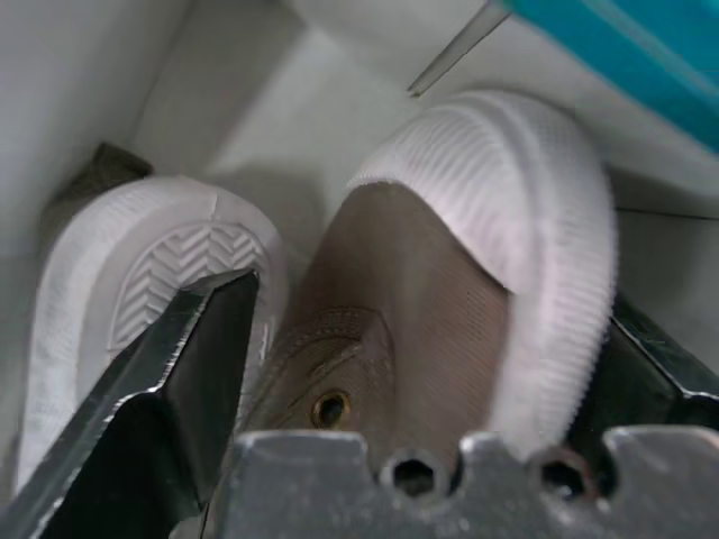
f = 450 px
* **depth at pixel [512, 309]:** 2.6 in
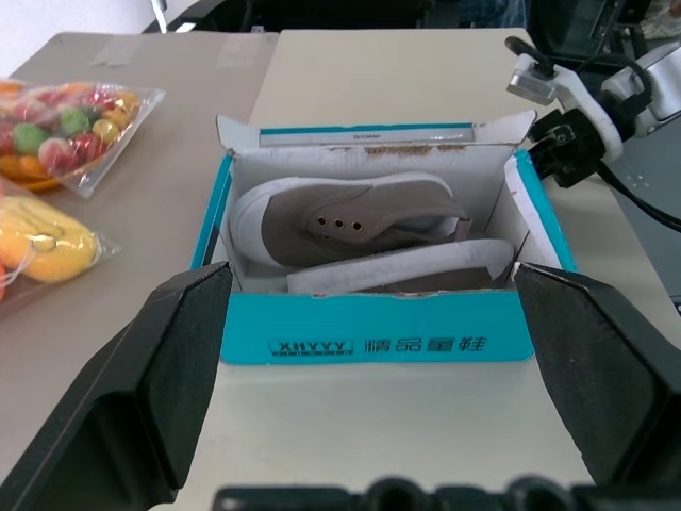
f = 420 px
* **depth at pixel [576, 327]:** 3.0 in
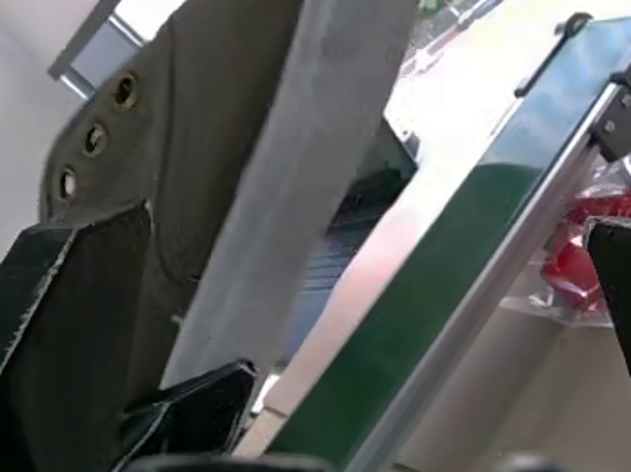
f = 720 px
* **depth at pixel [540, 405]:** 16.2 in
